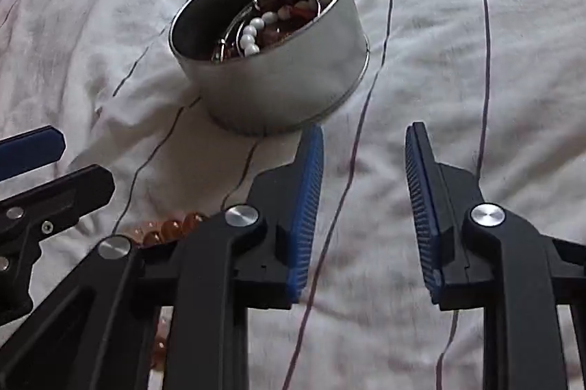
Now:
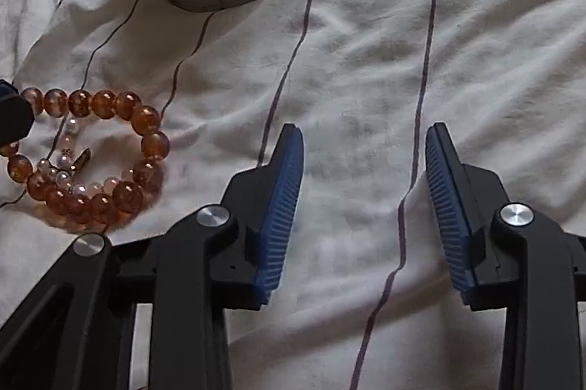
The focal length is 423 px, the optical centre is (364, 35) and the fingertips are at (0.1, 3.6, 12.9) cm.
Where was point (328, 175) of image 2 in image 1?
[372, 323]
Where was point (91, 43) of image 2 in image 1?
[133, 159]
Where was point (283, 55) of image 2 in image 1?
[330, 201]
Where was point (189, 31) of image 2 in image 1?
[234, 161]
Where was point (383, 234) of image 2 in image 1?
[422, 381]
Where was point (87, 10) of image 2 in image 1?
[126, 125]
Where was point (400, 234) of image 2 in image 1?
[437, 384]
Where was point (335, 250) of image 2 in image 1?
[377, 389]
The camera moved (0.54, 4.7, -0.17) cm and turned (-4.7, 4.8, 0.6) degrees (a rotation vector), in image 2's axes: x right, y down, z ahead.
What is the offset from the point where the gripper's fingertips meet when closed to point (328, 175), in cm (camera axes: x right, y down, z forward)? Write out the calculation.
Same point in image 1: (372, 323)
Lens distortion: too large to triangulate
Estimated depth ≈ 13.4 cm
Right of the camera ≈ -1.2 cm
Down from the camera ≈ 4.6 cm
From the fingertips = (right, down, depth) − fingertips = (-1.2, 4.6, 13.4) − (0.1, 3.6, 12.9) = (-1.3, 1.0, 0.5) cm
Between the fingers? maybe
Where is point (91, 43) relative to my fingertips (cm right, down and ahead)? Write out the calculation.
Same point in image 1: (133, 159)
Lens distortion: too large to triangulate
Estimated depth ≈ 18.6 cm
Right of the camera ≈ -14.2 cm
Down from the camera ≈ 0.4 cm
From the fingertips = (right, down, depth) − fingertips = (-14.2, 0.4, 18.6) − (0.1, 3.6, 12.9) = (-14.3, -3.2, 5.7) cm
Between the fingers? no
